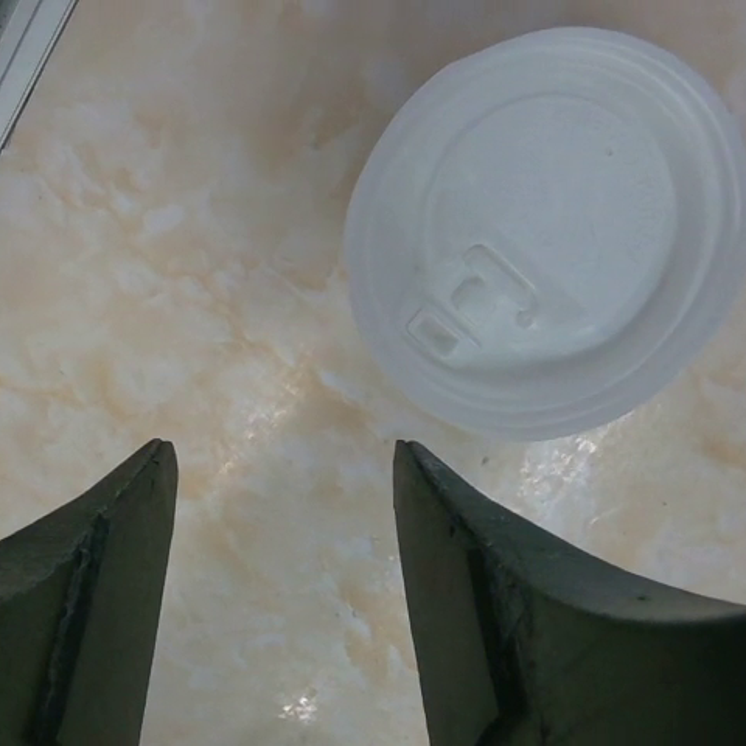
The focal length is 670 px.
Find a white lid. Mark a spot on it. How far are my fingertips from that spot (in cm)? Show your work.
Where the fingertips would meet: at (283, 460), depth: about 14.9 cm
White lid: at (554, 218), depth: about 16.0 cm
Ahead = object depth - fingertip depth = 16.0 - 14.9 = 1.1 cm
Right of the fingertips: about 6.5 cm
Down from the fingertips: about -5.6 cm
Distance = sqrt(ahead^2 + right^2 + down^2) = sqrt(1.1^2 + 6.5^2 + (-5.6)^2) = 8.6 cm
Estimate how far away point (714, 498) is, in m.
0.218
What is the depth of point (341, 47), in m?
0.191
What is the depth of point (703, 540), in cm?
22.4
